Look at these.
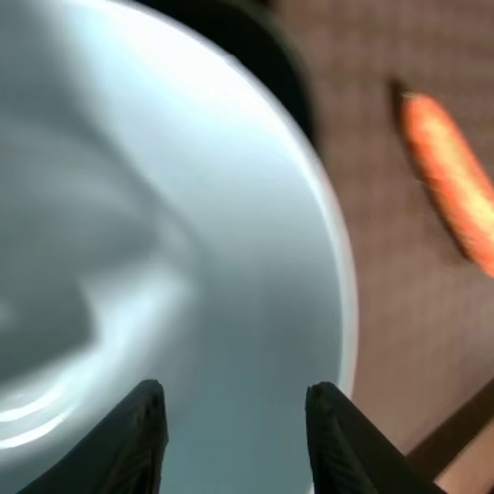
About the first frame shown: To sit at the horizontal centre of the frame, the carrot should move left.
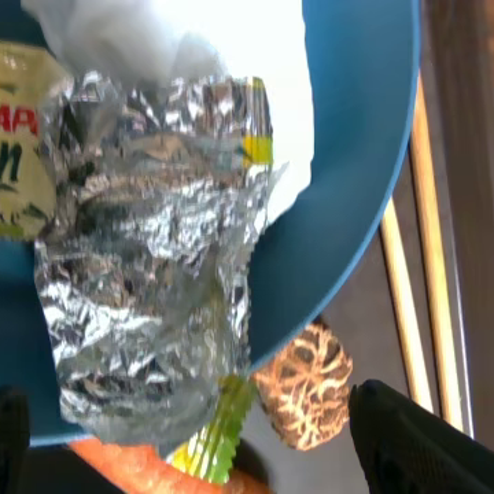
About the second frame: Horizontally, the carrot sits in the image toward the left.
